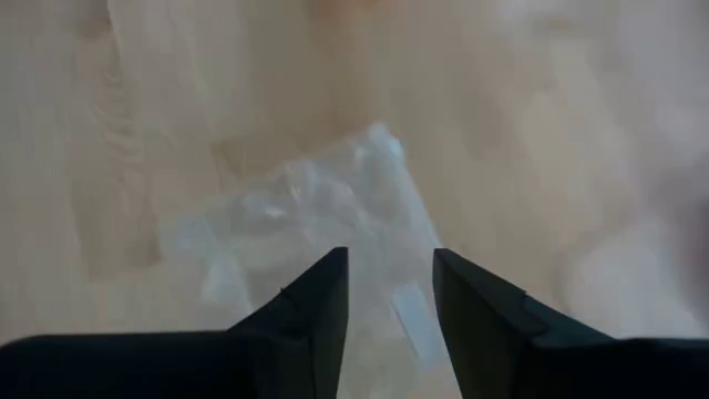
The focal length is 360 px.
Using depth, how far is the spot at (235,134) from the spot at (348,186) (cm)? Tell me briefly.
8.3 cm or so.
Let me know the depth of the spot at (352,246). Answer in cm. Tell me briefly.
I'd estimate 23.7 cm.
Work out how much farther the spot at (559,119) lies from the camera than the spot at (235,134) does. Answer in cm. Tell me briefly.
by 4.2 cm
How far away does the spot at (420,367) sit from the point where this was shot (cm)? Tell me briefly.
Roughly 22.9 cm from the viewpoint.
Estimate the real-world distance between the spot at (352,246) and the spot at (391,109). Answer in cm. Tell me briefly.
Around 10.3 cm.
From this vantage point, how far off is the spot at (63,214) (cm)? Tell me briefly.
That's 21.4 cm.
